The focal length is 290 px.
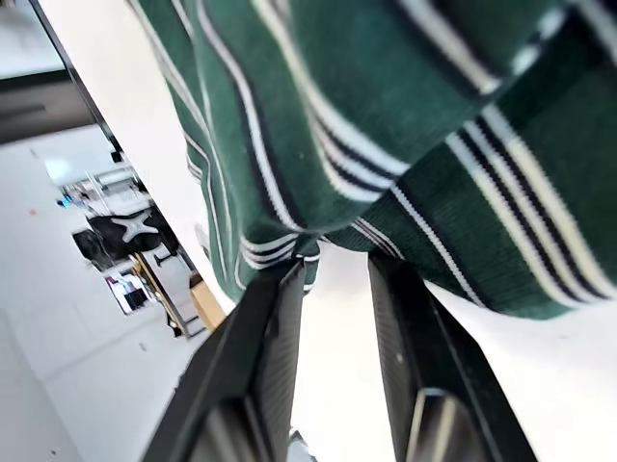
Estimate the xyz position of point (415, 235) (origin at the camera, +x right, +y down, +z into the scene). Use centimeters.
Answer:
(2.5, -0.3, 7.4)

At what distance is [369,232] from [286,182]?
30mm

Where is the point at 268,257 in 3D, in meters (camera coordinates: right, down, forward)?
(-0.014, 0.003, 0.083)

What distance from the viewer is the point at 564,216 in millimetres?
56

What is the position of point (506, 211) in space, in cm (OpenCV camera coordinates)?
(3.8, -0.7, 5.9)

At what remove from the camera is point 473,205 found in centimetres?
6.2

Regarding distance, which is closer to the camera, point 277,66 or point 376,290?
point 277,66

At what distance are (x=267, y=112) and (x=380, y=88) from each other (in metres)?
0.023

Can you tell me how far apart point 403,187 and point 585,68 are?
3.6 centimetres

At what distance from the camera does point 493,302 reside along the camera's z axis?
0.238 feet

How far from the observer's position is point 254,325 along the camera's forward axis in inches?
2.38

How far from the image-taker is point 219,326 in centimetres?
6.3

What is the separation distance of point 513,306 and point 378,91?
0.058m

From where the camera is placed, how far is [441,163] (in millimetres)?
62

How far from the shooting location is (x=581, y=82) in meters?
0.051

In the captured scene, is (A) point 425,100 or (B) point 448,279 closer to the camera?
(A) point 425,100

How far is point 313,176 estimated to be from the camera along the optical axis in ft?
0.201

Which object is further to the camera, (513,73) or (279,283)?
(279,283)

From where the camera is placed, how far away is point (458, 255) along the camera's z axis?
7.0 cm
